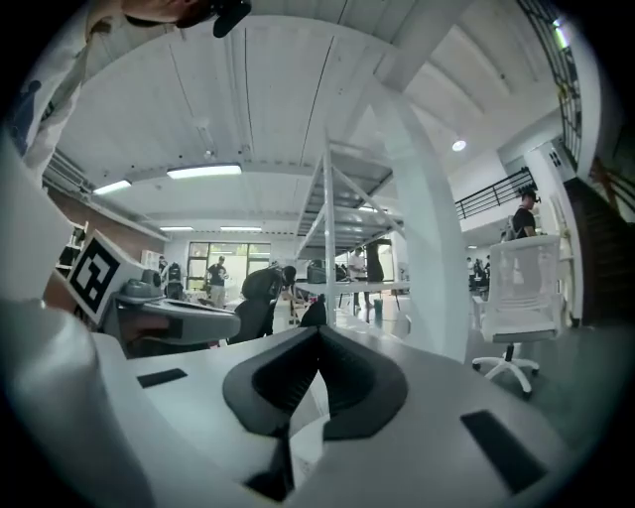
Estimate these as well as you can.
### Camera-to-pixel 424,260 range?
[A] 0.38 m [B] 0.65 m
B

### Camera-to-pixel 258,252 range?
[A] 4.84 m [B] 10.09 m
A

### Camera-to-pixel 233,167 range?
[A] 7.80 m [B] 2.78 m [C] 1.66 m [D] 4.66 m
C

### Camera-to-pixel 234,156 range?
[A] 1.84 m [B] 1.05 m [C] 3.22 m [D] 5.63 m
A

### Camera-to-pixel 438,216 range?
[A] 1.16 m [B] 2.30 m [C] 0.30 m [D] 0.59 m
D

### Camera-to-pixel 296,181 range?
[A] 4.92 m [B] 1.37 m [C] 2.60 m [D] 0.73 m
C

